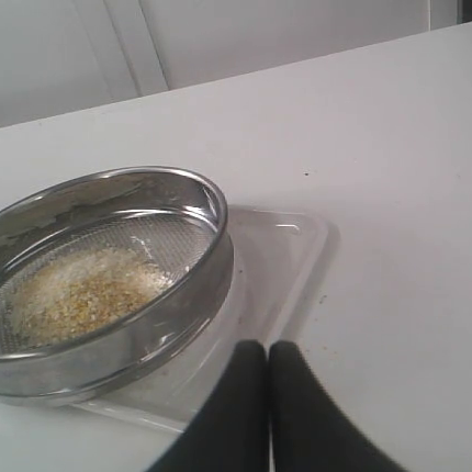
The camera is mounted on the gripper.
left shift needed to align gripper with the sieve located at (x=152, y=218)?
yes
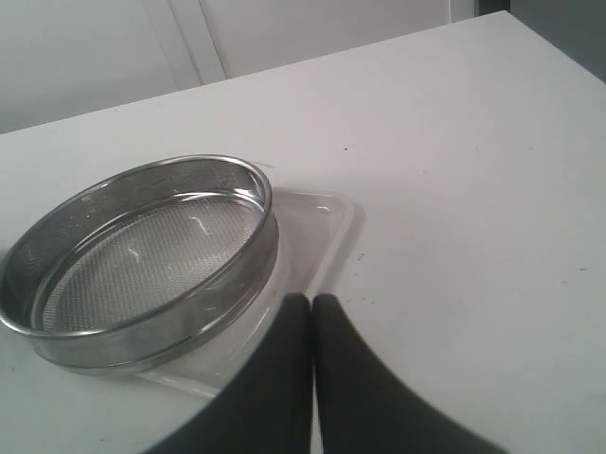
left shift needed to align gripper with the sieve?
yes
